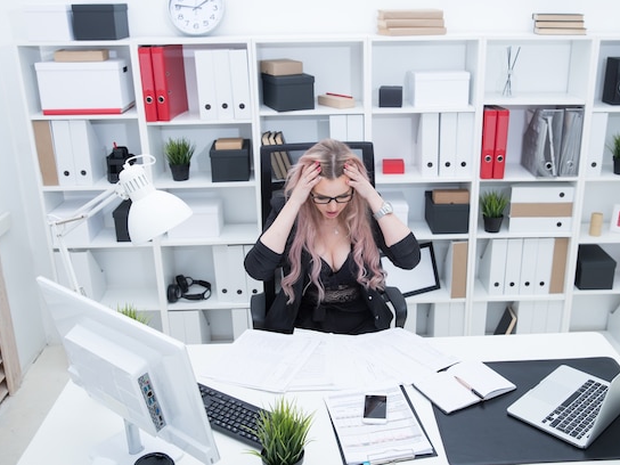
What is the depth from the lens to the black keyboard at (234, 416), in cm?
182.8
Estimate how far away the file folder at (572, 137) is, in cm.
341.0
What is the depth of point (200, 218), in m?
3.500
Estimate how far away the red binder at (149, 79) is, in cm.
322.5
